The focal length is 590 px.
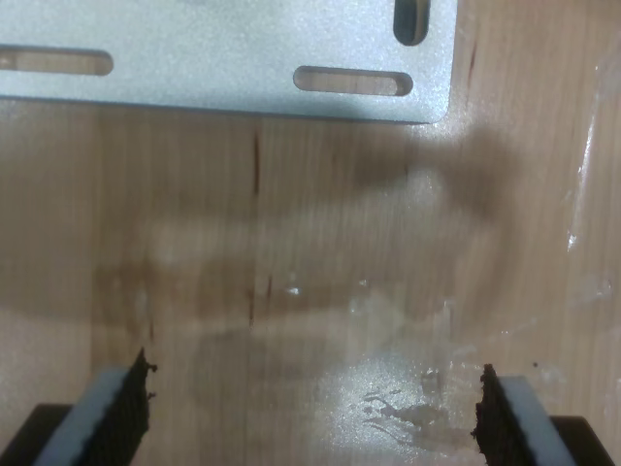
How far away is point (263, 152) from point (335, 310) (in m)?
0.048

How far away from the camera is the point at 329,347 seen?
0.549 feet

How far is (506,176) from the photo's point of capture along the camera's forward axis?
6.45 inches

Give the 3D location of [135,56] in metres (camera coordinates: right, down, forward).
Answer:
(-0.044, -0.042, 0.142)

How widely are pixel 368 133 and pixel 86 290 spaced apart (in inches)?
3.37

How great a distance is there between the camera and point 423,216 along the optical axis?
0.163 metres

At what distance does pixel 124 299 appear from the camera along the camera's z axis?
0.159 metres

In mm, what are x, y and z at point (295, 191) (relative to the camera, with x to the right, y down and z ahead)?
(-6, -11, 158)

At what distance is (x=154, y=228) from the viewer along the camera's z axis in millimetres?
156

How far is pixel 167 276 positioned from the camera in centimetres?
15.9

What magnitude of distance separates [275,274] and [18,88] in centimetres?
7.7

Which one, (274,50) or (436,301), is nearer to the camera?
(274,50)

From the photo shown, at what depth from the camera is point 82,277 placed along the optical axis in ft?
0.514

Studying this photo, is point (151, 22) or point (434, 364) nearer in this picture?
point (151, 22)

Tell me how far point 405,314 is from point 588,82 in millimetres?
81

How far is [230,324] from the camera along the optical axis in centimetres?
16.3

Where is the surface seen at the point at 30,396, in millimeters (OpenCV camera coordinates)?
(-78, 45, 161)

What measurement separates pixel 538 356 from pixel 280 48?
0.374 feet

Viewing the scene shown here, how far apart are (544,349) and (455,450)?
0.040 m

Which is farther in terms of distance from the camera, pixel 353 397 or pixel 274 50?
pixel 353 397

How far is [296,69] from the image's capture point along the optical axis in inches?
5.79
